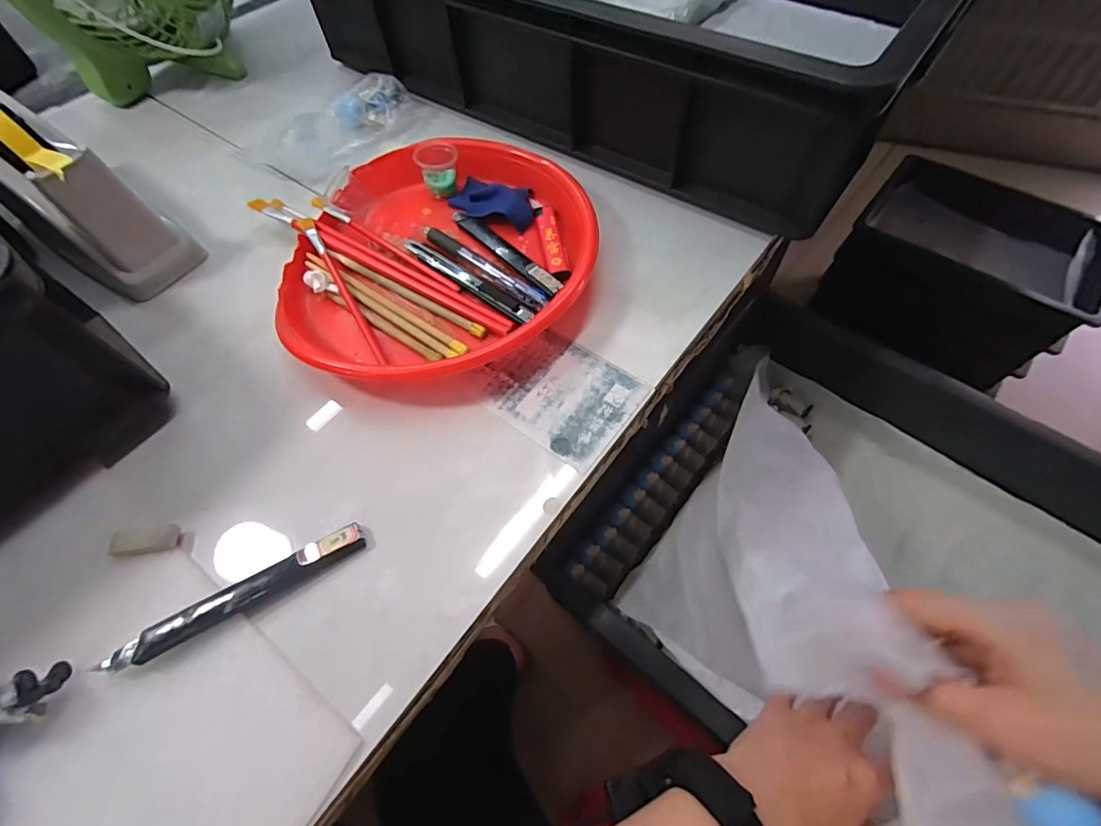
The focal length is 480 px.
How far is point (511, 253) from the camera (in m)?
0.382
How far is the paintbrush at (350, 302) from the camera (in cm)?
36.9
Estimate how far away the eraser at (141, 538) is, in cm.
28.3
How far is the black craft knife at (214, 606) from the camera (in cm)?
26.5
